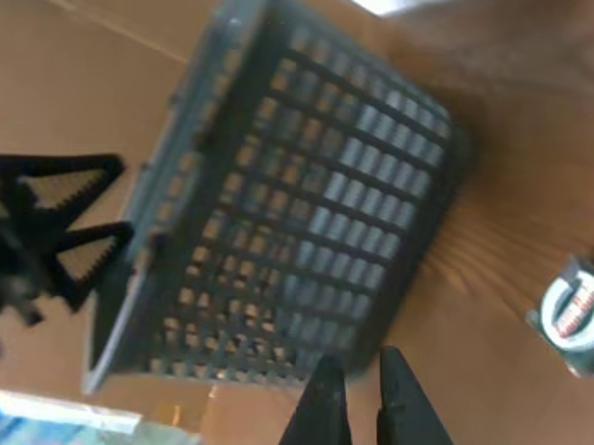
Measured in 3D, the distance from the surface at column 187, row 356 to the surface at column 288, row 149 is 214 mm.
Measured in 3D, the distance from the surface at column 492, row 358 to the surface at column 91, row 348 is 381 mm.
Measured in 3D, the distance from the surface at column 397, row 293 to the surface at column 83, row 334 is 588 mm.
From the lens, the surface at column 91, row 348 is about 571 mm away.
In camera coordinates, the surface at column 397, row 293 has a depth of 599 mm.
Of the two, the surface at column 187, row 356 and the surface at column 278, row 404, the one nearest the camera is the surface at column 187, row 356.
Between the surface at column 83, row 334 and the surface at column 492, row 358, the one that lies farther from the camera is the surface at column 83, row 334.
The camera sees the surface at column 288, row 149 at a depth of 494 mm.
